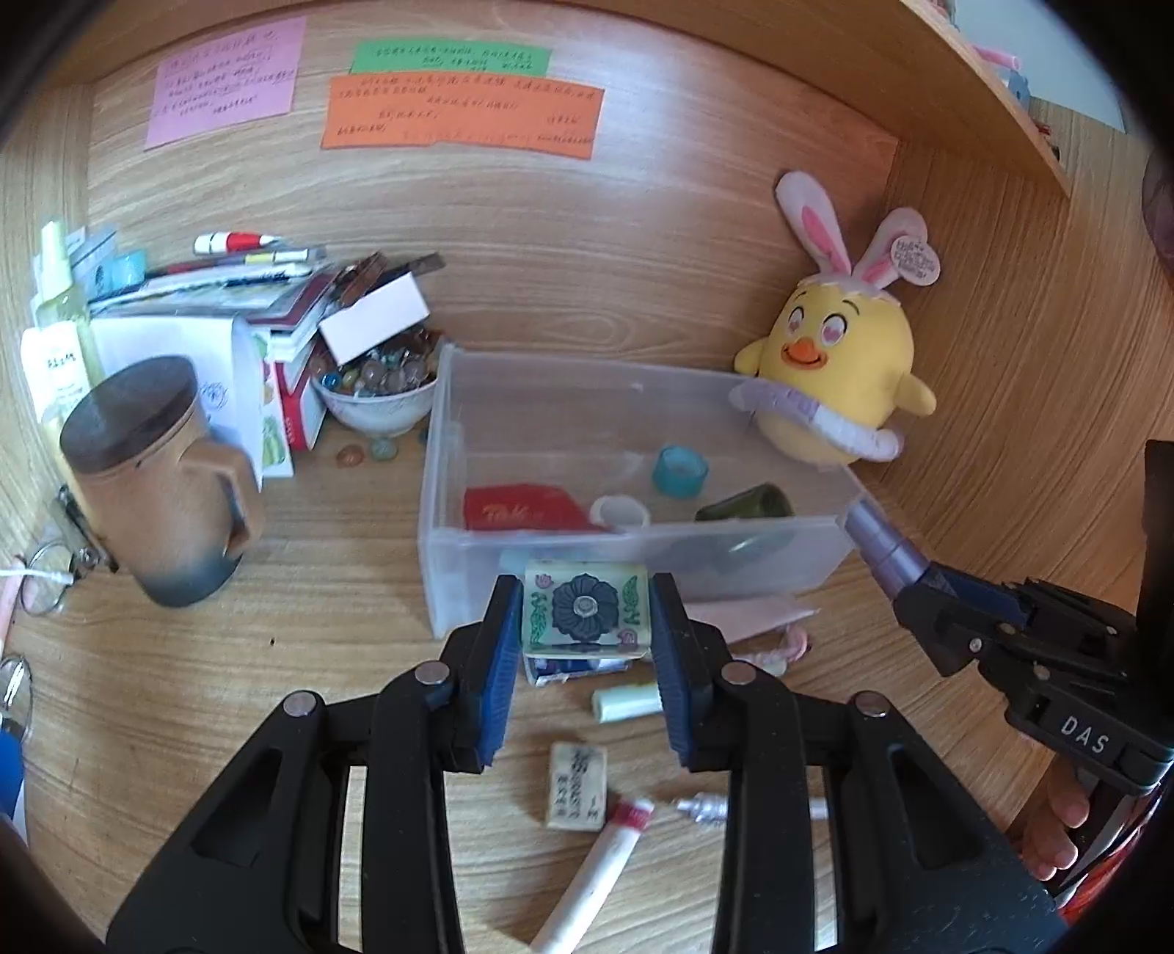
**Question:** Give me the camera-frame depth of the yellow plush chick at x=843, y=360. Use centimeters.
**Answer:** 31.3 cm

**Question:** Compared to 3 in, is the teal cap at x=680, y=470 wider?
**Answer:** No

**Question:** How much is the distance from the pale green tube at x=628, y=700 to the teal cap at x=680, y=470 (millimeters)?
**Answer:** 179 mm

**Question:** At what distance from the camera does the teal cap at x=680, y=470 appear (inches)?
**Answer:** 12.7 in

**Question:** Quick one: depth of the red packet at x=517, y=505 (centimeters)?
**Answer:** 21.3 cm

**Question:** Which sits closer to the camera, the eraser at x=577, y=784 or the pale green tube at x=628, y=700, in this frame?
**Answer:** The eraser

